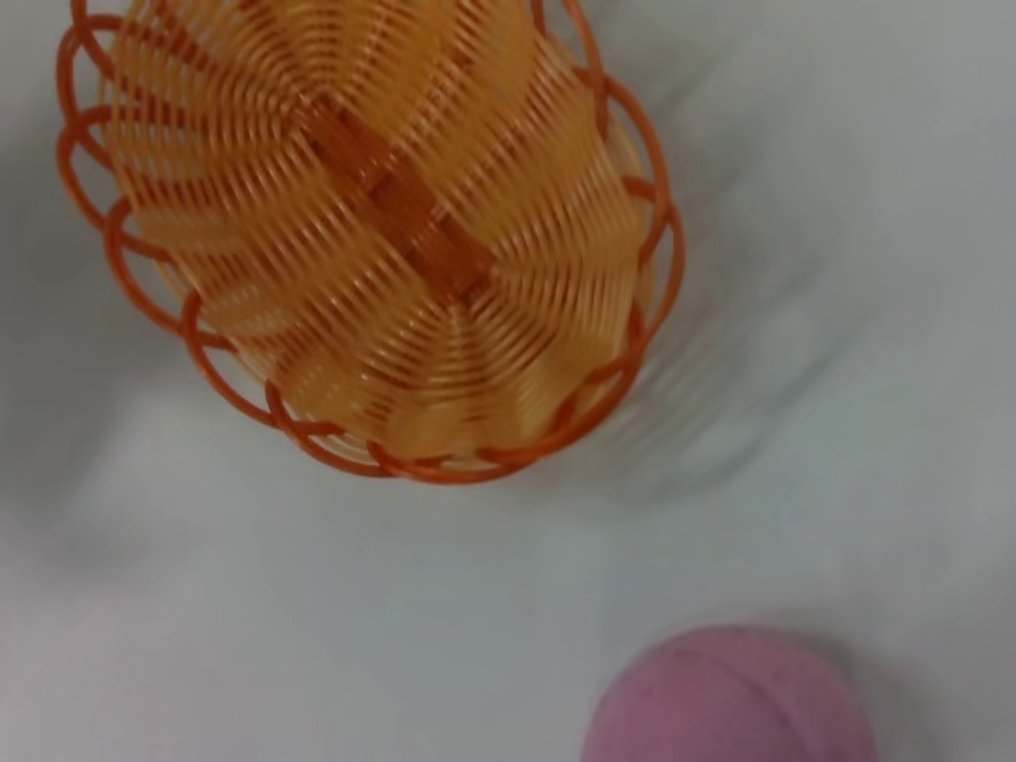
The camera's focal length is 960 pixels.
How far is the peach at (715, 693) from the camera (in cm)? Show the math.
Physical size: about 5.2 cm
Edge pixels: (607, 693), (856, 693)
Size in the image = 856 - 607 = 249 px
Depth = focal length * physical size / size in the image = 960 * 5.2 / 249 = 20.0 cm
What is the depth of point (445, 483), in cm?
20.9
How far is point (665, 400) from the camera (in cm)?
23.9
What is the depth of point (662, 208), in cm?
20.9
